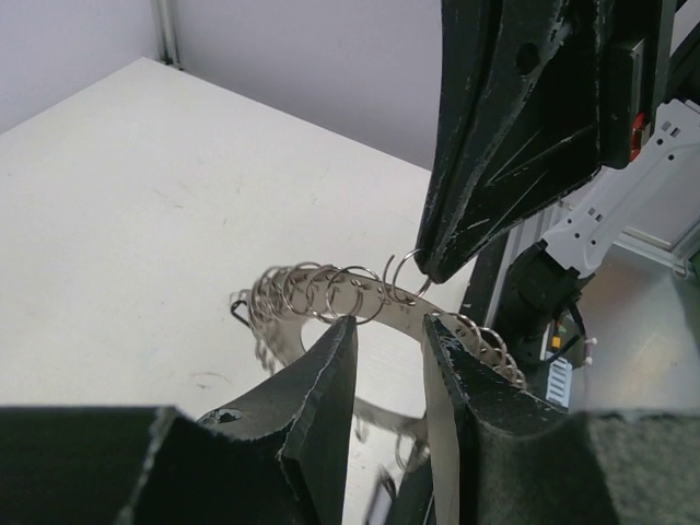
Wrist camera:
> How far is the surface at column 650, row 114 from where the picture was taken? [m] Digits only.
0.162
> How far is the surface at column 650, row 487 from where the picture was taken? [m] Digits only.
0.028
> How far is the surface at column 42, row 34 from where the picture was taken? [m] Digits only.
0.716
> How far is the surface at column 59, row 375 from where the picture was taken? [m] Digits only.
0.513
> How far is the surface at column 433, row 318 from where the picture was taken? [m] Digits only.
0.137
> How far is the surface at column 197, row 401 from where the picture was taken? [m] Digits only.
0.512
